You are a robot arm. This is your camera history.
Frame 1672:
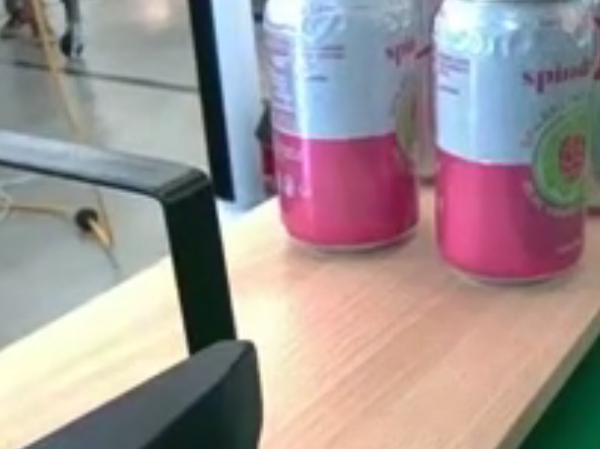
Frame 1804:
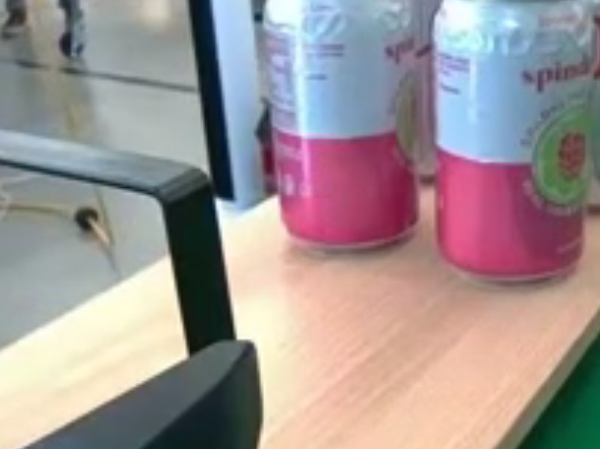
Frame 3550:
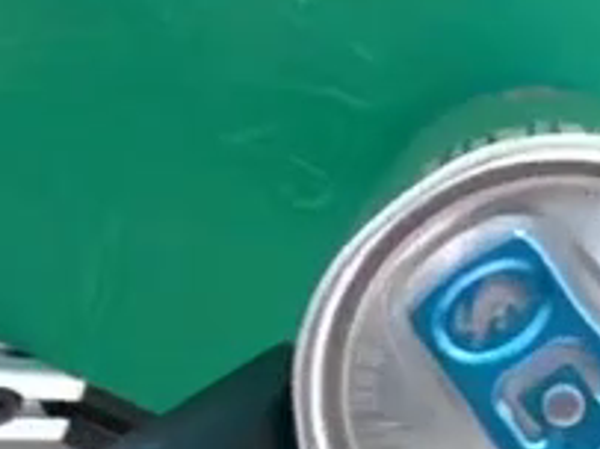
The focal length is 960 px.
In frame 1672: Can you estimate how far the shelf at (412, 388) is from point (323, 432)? About 3.9 cm
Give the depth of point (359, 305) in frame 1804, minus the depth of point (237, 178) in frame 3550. 16.5 cm
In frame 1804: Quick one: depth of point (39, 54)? About 388.5 cm
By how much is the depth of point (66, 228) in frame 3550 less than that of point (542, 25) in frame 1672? 10.6 cm
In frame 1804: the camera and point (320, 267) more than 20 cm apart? Yes
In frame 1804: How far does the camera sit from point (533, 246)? About 38.8 cm
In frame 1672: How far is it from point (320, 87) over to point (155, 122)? About 264.9 cm
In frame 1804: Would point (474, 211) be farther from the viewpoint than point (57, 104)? No
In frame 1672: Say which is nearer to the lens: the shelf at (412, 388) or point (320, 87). The shelf at (412, 388)
